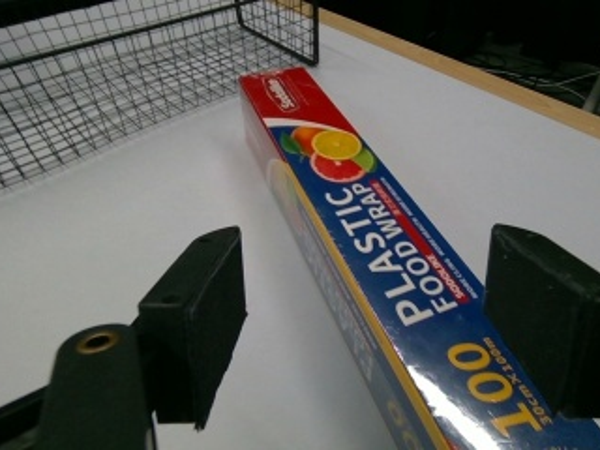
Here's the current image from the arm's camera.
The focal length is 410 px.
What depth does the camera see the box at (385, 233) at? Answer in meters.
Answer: 0.189m.
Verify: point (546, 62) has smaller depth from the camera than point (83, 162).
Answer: No.
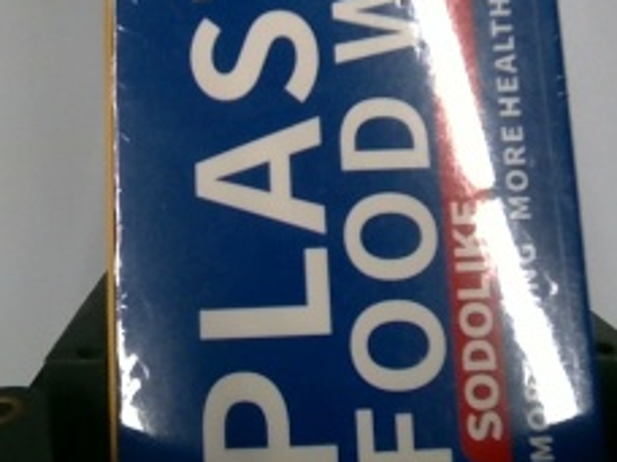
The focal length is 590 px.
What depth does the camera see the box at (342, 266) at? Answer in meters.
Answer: 0.070m.
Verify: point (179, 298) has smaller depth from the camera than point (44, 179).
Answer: Yes.
